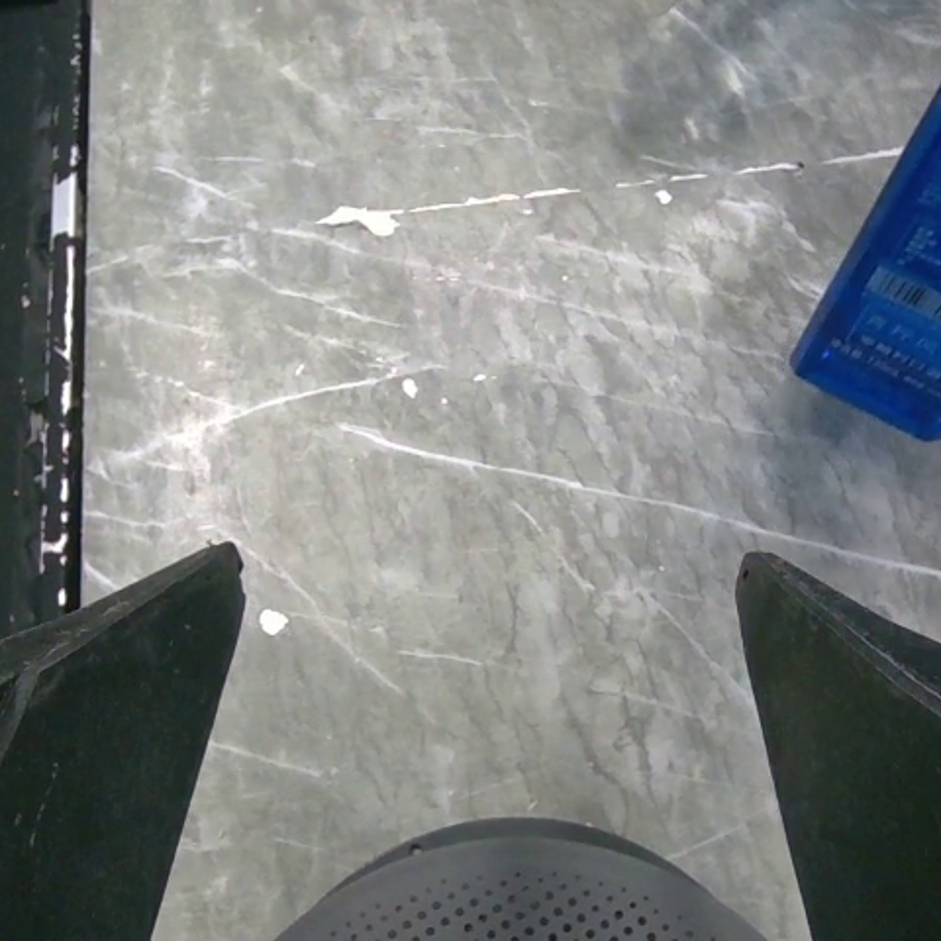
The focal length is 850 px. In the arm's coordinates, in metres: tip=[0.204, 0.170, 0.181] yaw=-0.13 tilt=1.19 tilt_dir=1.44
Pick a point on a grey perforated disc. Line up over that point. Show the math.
Grey perforated disc: pixel (493, 887)
Going straight down, the gripper lands at: (501, 666)
Offset right in the picture ≈ 0.000 m
Offset up in the picture ≈ -0.066 m
Picture right, in the arm's axes = (cos(yaw), sin(yaw)) = (cos(-0.13), sin(-0.13)) = (0.992, -0.130)
Picture up, in the arm's axes = (-sin(yaw), cos(yaw)) = (0.130, 0.992)
Move = offset right · picture right + offset up · picture up = 0.000 · (0.992, -0.130) + (-0.066) · (0.130, 0.992) = (-0.009, -0.065) m
New position = tip + move = (0.204, 0.170) + (-0.009, -0.065) = (0.195, 0.105) m
Length of the move = √((-0.009)² + (-0.065)²) = 0.066 m
Lined up already (within 0.02 m)? 0.066 ≥ 0.02, so no
